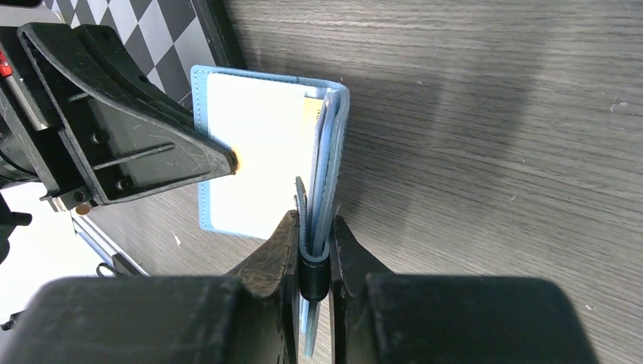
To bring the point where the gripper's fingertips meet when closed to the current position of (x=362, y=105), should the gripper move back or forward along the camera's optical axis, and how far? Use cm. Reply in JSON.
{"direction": "forward", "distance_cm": 2.5}

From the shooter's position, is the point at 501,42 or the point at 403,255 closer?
the point at 501,42

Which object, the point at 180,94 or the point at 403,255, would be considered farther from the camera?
the point at 180,94

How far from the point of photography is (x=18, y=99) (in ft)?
0.55

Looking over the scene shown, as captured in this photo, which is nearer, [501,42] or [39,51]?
[501,42]

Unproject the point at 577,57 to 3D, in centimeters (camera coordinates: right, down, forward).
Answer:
(9.1, -4.5, 11.6)

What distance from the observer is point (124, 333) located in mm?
30

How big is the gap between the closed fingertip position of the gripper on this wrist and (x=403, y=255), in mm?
65

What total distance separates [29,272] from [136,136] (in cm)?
65.1

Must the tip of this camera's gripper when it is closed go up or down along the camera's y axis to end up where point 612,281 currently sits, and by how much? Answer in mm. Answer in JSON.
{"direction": "down", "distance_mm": 22}

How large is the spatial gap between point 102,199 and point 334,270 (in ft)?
0.55

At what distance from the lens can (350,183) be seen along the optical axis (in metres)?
0.19

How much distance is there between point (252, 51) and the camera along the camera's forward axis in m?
0.21

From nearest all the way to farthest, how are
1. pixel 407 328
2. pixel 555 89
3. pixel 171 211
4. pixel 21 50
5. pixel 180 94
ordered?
pixel 407 328, pixel 555 89, pixel 21 50, pixel 180 94, pixel 171 211

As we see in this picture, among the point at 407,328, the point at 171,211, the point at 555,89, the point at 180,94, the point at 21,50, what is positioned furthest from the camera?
the point at 171,211

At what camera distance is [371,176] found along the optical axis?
0.603 ft

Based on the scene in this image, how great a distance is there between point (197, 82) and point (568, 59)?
6.49 inches

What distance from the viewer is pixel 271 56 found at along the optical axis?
0.20 m

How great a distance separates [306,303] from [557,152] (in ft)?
0.37

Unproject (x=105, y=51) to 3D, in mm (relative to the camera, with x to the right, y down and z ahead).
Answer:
(-128, -77, 190)

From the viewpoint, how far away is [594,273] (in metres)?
0.13

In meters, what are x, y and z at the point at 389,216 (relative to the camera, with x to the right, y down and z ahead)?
(0.037, 0.019, 0.184)

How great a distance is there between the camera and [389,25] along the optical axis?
154 millimetres

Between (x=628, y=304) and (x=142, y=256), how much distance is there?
49.8 centimetres

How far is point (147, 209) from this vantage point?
0.40 metres

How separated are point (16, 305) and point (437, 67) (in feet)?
2.73

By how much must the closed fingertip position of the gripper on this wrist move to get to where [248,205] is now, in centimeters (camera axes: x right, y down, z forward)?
(-4.2, -0.4, 4.7)
